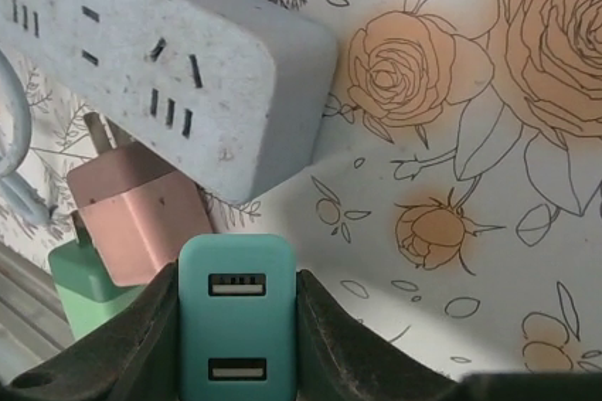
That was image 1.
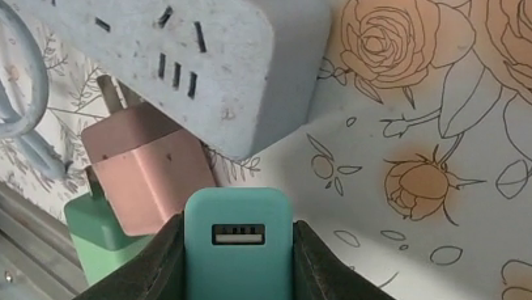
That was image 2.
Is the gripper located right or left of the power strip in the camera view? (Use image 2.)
right
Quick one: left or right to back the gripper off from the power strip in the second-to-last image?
right
